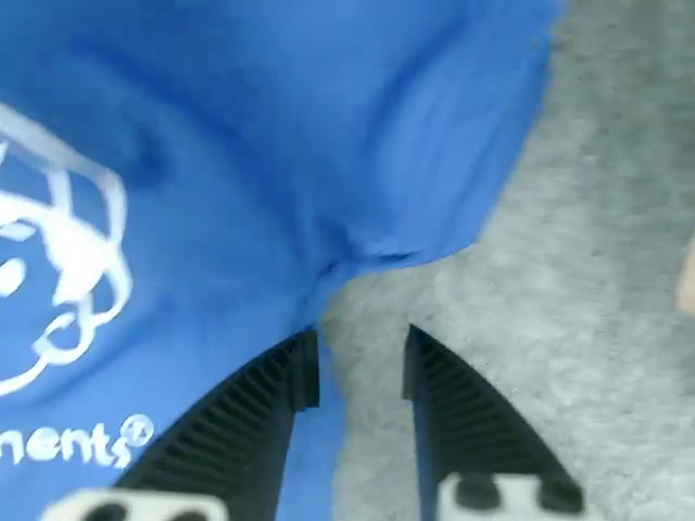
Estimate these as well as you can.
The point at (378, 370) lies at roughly 19.6 cm from the camera.
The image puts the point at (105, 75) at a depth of 16.5 cm.
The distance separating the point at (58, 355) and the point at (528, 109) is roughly 19.3 cm.
